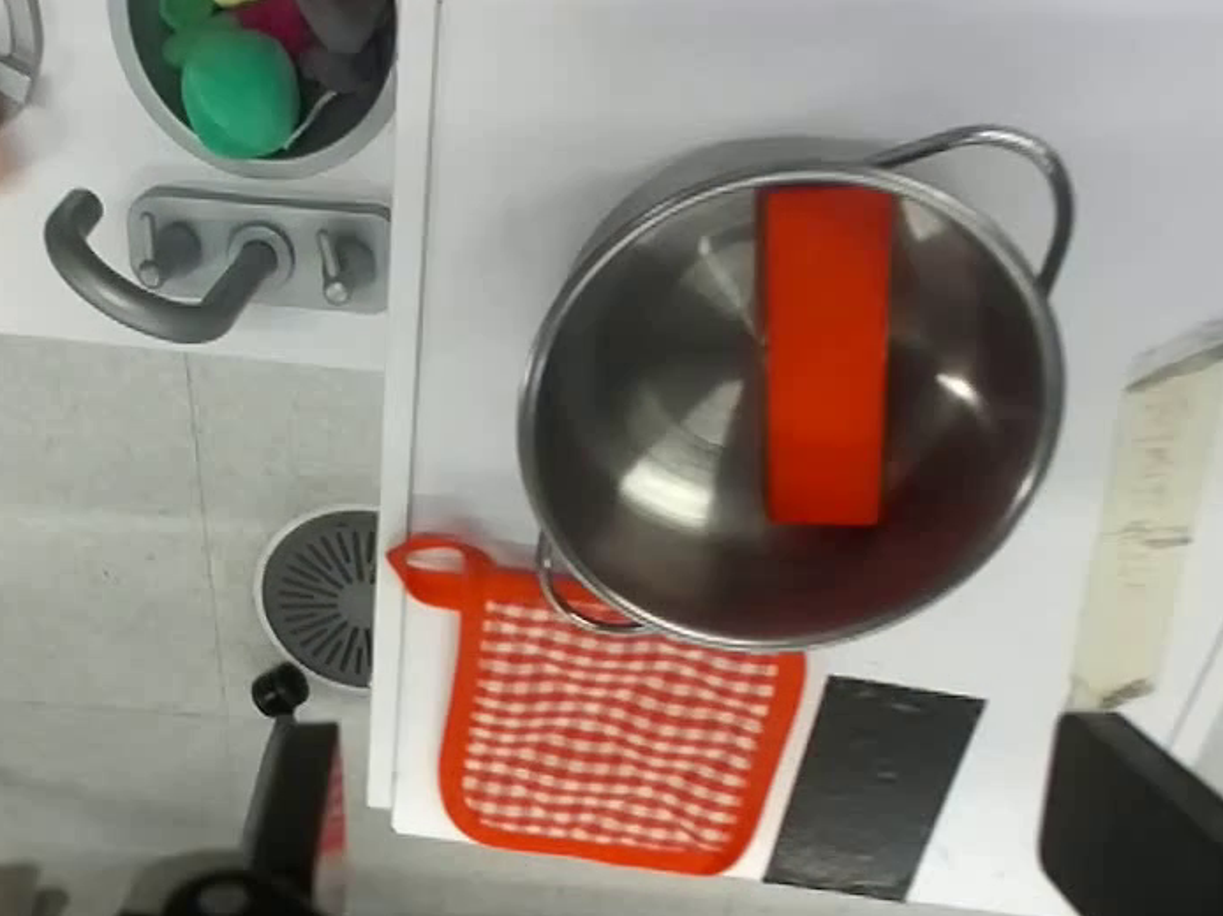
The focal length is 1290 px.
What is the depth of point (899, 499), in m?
0.333
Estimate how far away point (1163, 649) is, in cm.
37.1
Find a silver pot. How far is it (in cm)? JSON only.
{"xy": [637, 416], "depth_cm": 32.8}
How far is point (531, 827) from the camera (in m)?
0.431
